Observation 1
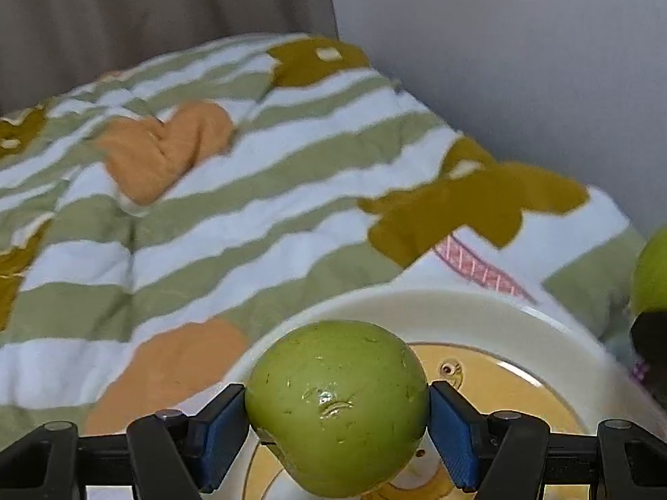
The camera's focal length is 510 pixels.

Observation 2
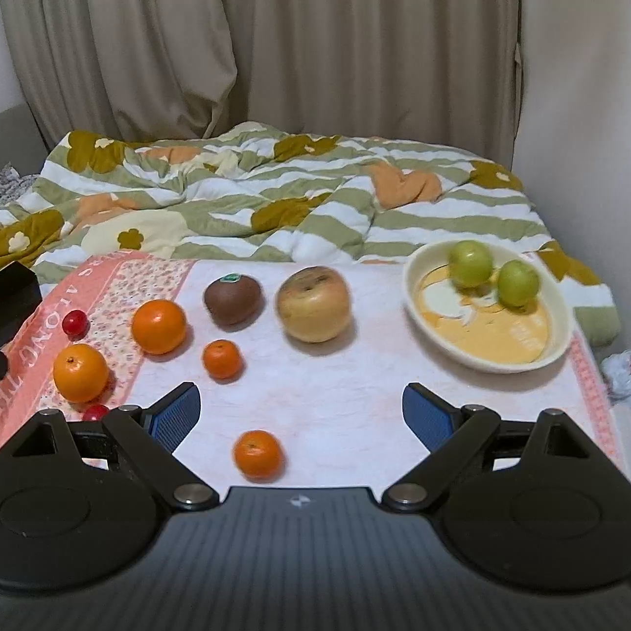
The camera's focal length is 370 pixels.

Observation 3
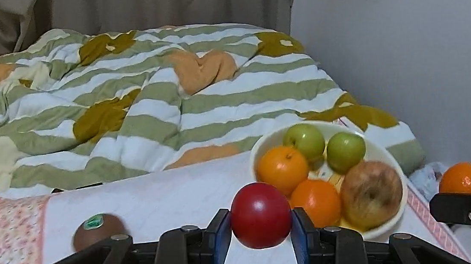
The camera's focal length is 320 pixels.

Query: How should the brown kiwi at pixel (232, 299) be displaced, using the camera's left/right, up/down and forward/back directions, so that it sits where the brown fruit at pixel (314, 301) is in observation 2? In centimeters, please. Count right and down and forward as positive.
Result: 7.9, 0.2, -4.2
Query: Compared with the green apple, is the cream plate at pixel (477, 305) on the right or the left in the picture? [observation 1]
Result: right
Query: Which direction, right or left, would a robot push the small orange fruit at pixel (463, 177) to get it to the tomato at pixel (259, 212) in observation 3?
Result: left
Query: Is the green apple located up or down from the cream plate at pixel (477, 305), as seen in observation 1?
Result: down
